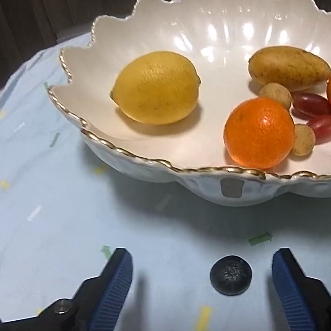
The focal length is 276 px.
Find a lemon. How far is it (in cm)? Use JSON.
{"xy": [156, 87], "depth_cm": 16.8}
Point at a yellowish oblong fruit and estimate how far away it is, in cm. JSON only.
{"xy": [289, 68], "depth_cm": 19.5}
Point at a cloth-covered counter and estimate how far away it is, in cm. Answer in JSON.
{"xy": [36, 192], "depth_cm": 18.0}
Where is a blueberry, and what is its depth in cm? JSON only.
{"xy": [231, 275], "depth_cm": 13.3}
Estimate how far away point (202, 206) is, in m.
0.170
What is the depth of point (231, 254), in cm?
15.0
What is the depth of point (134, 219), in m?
0.166
